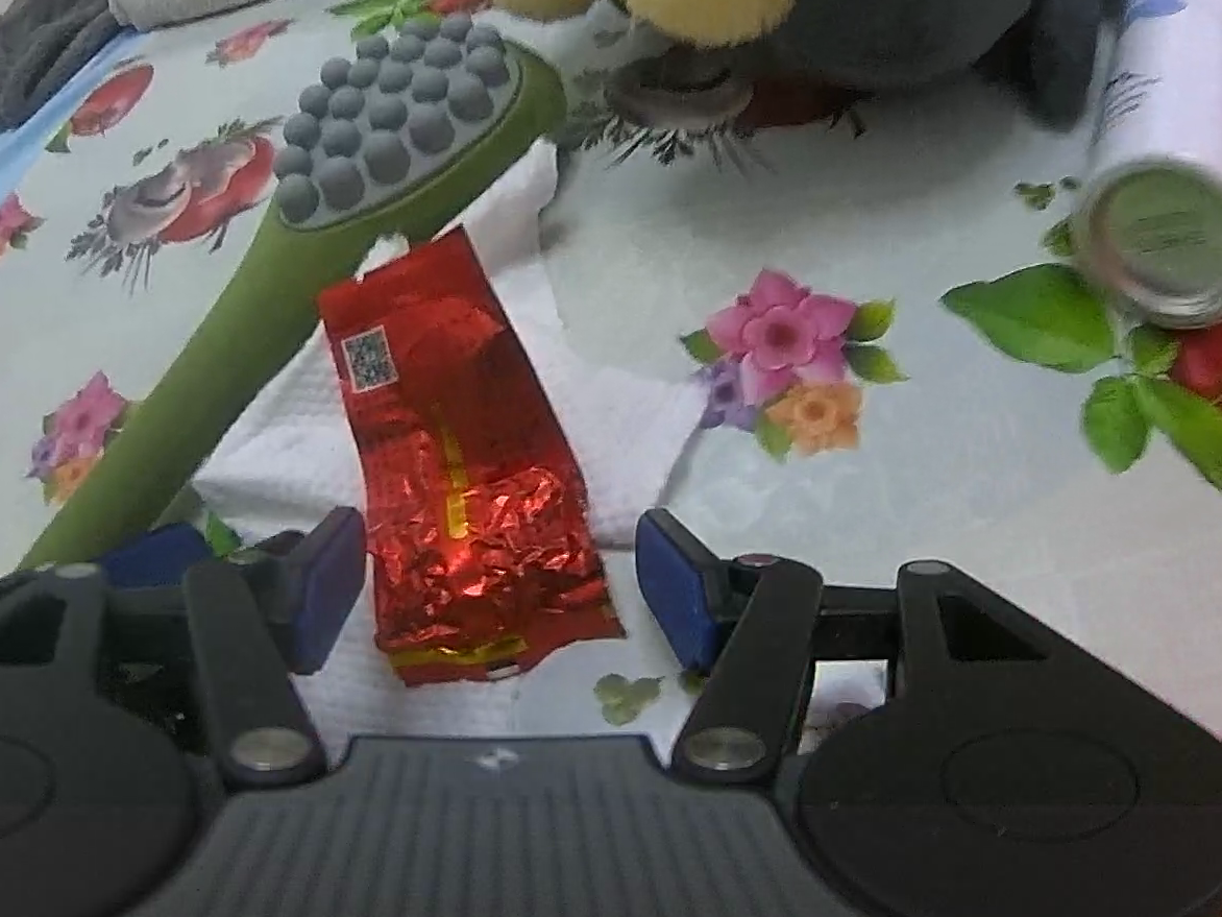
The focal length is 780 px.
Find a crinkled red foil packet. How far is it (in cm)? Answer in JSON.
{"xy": [479, 540], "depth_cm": 16.7}
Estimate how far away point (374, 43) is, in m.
0.268
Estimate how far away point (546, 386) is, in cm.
21.2
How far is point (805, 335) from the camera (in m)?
0.197
